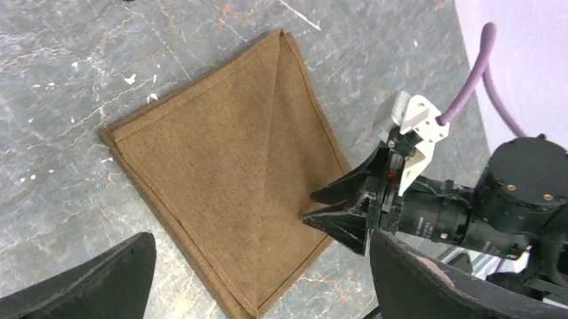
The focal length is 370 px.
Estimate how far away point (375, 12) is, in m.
0.532
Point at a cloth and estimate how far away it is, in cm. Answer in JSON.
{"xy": [227, 149], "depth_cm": 38.8}
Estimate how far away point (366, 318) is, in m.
0.497
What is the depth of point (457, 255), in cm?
60.9
